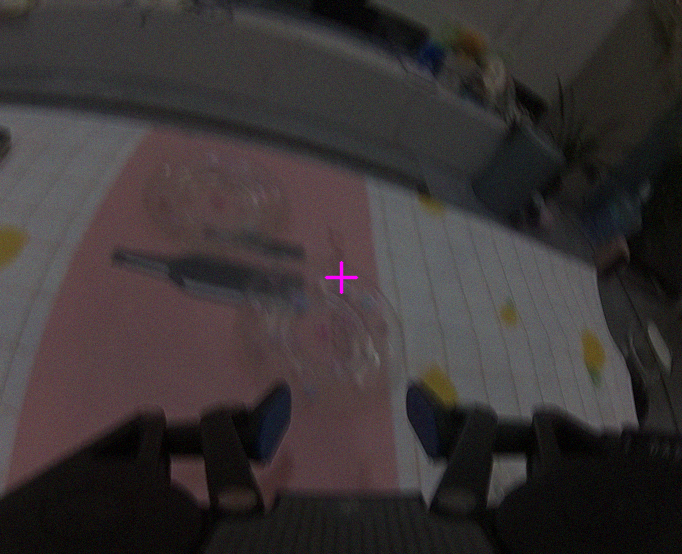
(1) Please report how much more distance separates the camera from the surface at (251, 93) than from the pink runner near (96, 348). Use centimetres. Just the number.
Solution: 104.3
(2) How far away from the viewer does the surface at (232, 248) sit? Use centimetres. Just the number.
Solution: 33.6
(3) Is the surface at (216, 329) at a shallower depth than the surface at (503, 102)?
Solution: Yep.
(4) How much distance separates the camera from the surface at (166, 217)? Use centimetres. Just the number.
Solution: 32.6
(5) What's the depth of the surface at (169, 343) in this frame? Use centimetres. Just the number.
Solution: 25.9
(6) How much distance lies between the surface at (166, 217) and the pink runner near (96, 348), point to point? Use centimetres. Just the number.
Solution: 14.4
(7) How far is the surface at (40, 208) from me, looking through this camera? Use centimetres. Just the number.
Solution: 27.2
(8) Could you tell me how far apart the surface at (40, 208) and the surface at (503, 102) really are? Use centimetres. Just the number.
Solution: 175.3
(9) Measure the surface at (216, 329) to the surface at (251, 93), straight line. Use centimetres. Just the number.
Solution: 125.7
